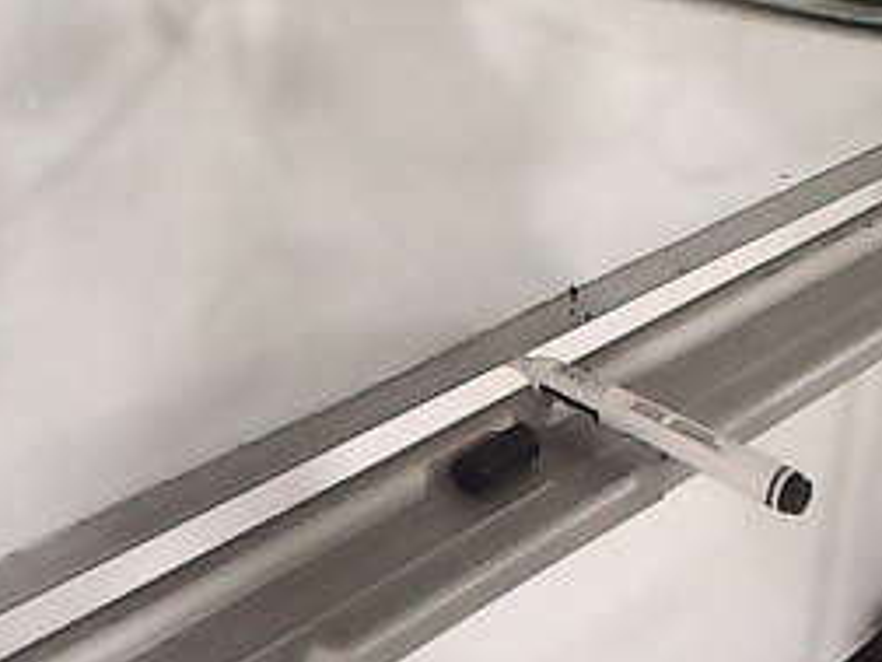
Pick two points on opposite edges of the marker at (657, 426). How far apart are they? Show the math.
Real span ≈ 12.0 cm
Edge pixels: (520, 358), (811, 504)
Span in pixels = √((811 - 520)² + (504 - 358)²) = 326 px
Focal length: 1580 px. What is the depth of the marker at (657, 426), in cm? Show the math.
Distance = focal length × real span / span in pixels = 1580 × 12.0 / 326 = 58.2 cm
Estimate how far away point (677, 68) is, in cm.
61.9
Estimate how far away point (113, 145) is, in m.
0.443
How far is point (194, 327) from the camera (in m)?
0.492
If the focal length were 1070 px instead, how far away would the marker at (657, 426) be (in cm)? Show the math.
Distance = focal length × real span / span in pixels = 1070 × 12.0 / 326 = 39.4 cm
